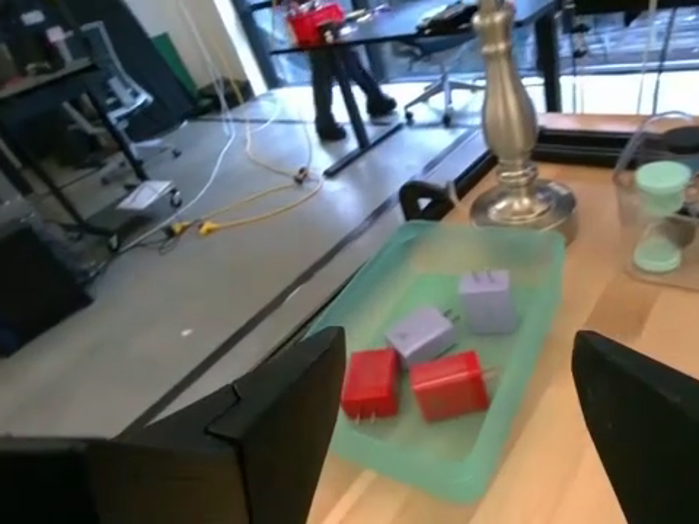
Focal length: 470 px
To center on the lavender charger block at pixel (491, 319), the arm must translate right.
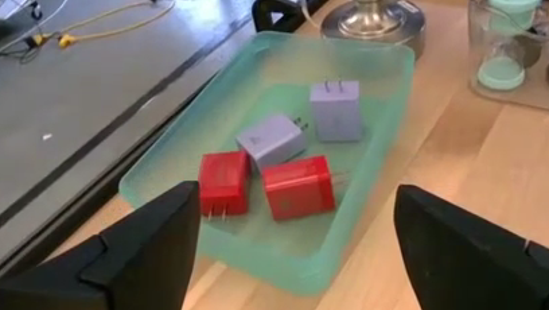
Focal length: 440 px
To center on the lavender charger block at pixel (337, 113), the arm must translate right.
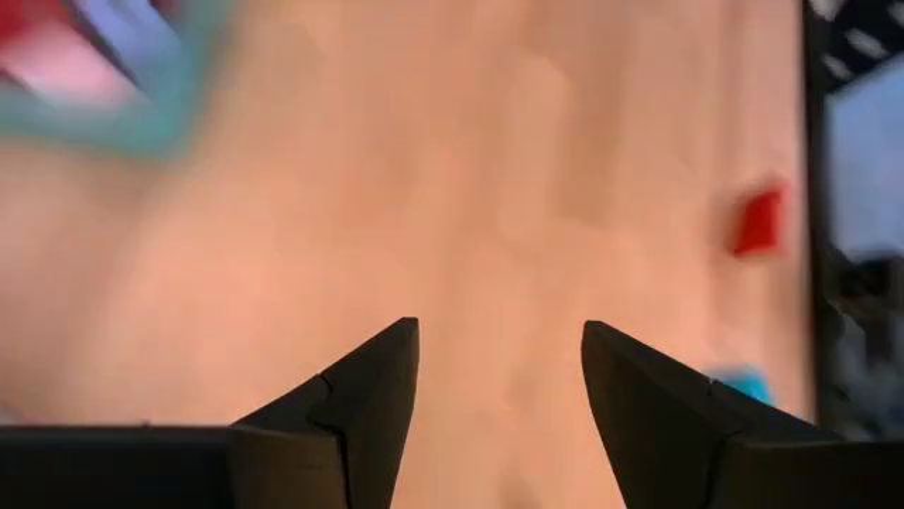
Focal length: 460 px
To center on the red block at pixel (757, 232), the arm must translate right.
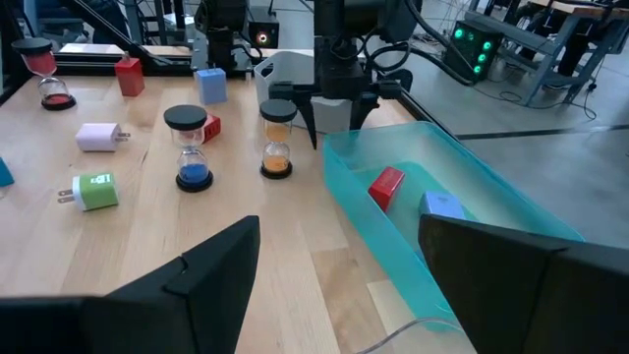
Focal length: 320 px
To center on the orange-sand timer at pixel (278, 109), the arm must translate left.
